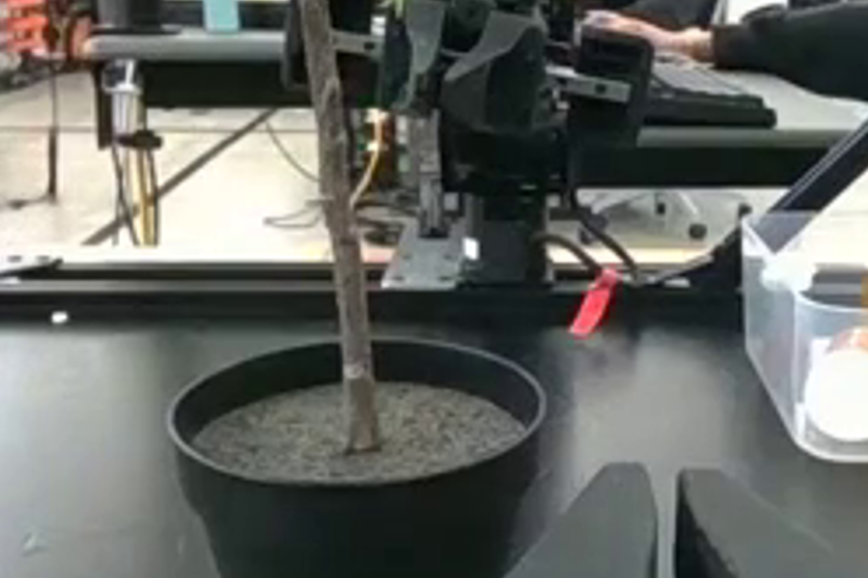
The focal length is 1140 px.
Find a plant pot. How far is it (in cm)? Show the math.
Position in the image: (362, 565)
Edge pixels: (222, 571), (534, 465)
Size in the image = √((534 − 222)² + (571 − 465)²) = 330 px
Real size ≈ 10.5 cm
Distance from the camera = focal length × real size ÷ size in the image = 1140 × 10.5 ÷ 330 = 36.3 cm
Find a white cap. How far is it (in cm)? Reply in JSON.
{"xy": [852, 397], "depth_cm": 57.5}
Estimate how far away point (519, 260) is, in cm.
79.5
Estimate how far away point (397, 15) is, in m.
0.56
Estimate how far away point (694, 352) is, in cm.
71.9
